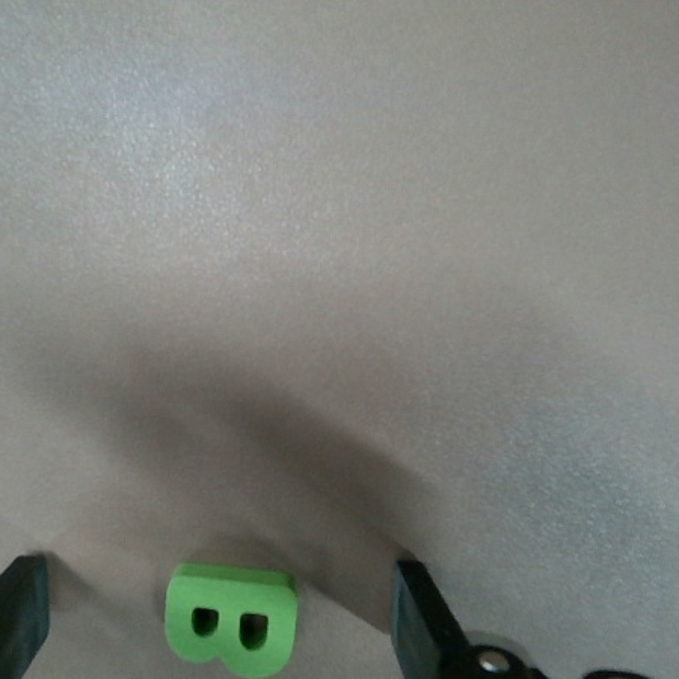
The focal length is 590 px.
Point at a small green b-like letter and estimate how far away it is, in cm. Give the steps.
Position in the image: (230, 614)
Edge pixels: (164, 614), (295, 627)
Size in the image = sqrt((295 - 164)^2 + (627 - 614)^2) = 132 px
Actual size ≈ 3.1 cm
Distance from the camera = focal length * actual size / size in the image = 590 * 3.1 / 132 = 13.9 cm
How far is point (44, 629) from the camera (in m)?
0.15
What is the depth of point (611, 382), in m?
0.13
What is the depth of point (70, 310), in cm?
13.6
